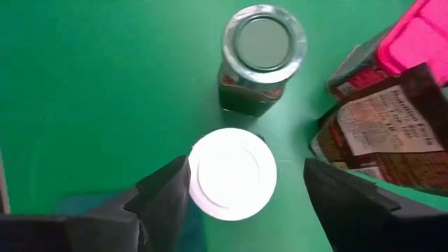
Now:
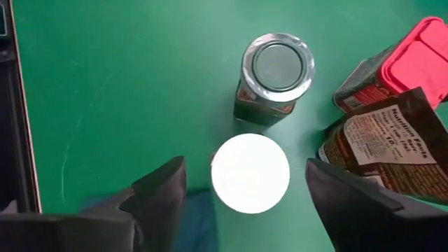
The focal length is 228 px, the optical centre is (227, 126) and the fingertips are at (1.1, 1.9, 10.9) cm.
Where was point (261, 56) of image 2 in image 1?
[244, 31]
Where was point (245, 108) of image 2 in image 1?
[229, 94]
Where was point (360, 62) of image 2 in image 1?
[354, 48]
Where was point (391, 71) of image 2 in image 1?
[390, 51]
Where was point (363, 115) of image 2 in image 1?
[359, 101]
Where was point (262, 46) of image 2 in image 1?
[245, 20]
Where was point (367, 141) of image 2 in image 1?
[363, 129]
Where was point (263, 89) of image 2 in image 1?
[247, 69]
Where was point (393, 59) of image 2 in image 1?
[392, 38]
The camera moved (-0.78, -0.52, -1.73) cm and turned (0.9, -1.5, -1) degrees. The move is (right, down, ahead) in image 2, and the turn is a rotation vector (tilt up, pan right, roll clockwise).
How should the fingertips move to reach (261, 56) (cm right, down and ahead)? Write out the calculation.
In image 1: (244, 31)
Lens distortion: small
Corrected for the turn = (244, 31) rotated by (-0.9, 1.5, 1) degrees = (252, 35)
Parallax in y = 35 - 56 = -21 px
Pixels from centre = 35 - 126 = -91 px
Depth = (focal length * move down - pixels from centre * move ahead) / parallax = (228 * (-0.52) - (-91) * (-1.73)) / (-21) = (-118.56 - 157.43) / (-21) = -275.99 / (-21) = 13.1 cm
Right of the camera = (x - centre x) * depth / focal length = (261 - 227) * 13.1 / 228 = 2.0 cm
Down from the camera = (y - centre y) * depth / focal length = (56 - 126) * 13.1 / 228 = -4.0 cm
From the fingertips = (right, down, depth) - fingertips = (2.0, -4.0, 13.1) - (1.1, 1.9, 10.9) = (0.9, -5.9, 2.2) cm
Would the fingertips close on that exact spot? no
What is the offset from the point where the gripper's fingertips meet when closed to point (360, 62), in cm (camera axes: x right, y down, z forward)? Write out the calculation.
In image 1: (354, 48)
Lens distortion: small
Corrected for the turn = (354, 48) rotated by (-0.9, 1.5, 1) degrees = (363, 53)
Parallax in y = 53 - 62 = -9 px, too small to triangulate
Estimated depth ≈ 24.4 cm
Right of the camera ≈ 14.5 cm
Down from the camera ≈ -7.0 cm
From the fingertips = (right, down, depth) - fingertips = (14.5, -7.0, 24.4) - (1.1, 1.9, 10.9) = (13.4, -8.9, 13.5) cm
Would the fingertips close on that exact spot? no
